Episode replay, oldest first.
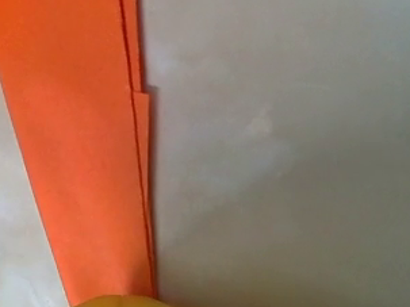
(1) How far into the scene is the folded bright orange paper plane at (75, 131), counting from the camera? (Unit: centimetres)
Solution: About 9.1 cm
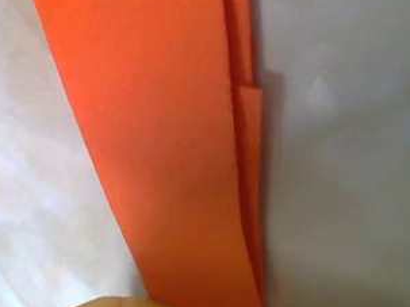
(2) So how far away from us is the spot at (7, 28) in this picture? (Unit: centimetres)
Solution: About 9.3 cm
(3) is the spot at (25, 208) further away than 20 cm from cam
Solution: No
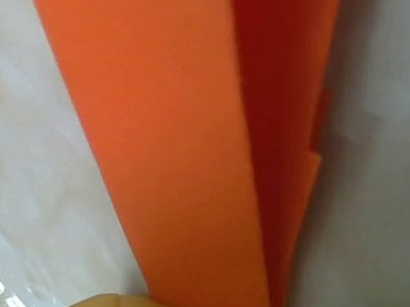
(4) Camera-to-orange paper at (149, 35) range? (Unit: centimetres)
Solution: About 6.3 cm
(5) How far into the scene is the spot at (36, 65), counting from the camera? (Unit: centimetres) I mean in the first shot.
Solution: About 9.2 cm
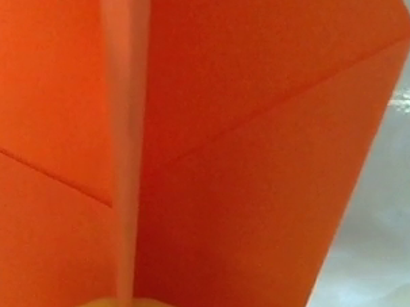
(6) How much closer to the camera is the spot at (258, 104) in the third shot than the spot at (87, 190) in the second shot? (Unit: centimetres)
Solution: 3.2 cm
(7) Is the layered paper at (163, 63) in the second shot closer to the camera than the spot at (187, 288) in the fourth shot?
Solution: Yes
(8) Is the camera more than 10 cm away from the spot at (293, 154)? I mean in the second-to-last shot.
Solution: No
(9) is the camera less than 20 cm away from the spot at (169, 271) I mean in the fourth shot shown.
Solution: Yes
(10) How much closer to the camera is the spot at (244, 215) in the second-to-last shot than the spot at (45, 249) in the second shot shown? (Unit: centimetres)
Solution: 4.3 cm
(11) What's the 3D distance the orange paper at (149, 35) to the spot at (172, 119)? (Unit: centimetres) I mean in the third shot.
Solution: About 1.1 cm
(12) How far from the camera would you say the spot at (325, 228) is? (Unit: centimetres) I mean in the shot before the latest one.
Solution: About 6.8 cm
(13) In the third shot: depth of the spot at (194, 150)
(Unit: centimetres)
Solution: About 6.8 cm
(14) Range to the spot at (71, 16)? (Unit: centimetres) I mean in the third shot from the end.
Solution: About 7.7 cm
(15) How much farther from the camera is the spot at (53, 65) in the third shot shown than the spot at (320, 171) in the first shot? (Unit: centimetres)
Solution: 2.0 cm
